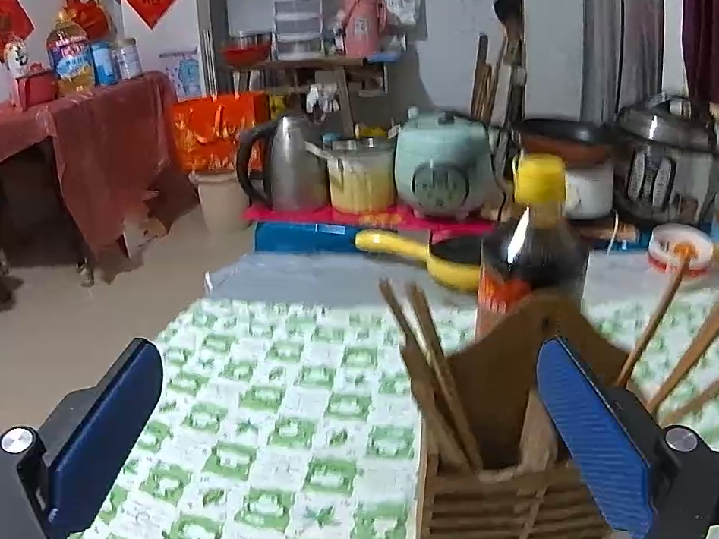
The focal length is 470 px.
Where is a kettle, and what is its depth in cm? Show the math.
Pixel: (296, 175)
Endpoints: (273, 120), (288, 211)
Size in the image = √((288 - 273)² + (211 - 120)²) = 92 px
True size ≈ 21.4 cm
Distance = focal length · true size / size in the image = 470 · 21.4 / 92 = 109.3 cm
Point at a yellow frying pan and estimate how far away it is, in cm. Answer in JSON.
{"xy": [452, 261], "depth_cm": 70.4}
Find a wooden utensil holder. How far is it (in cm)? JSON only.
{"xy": [524, 511], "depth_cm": 23.0}
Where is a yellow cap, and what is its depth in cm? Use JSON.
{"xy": [540, 171], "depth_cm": 27.4}
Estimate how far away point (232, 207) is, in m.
2.03
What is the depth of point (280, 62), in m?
2.07
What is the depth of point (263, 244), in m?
1.06
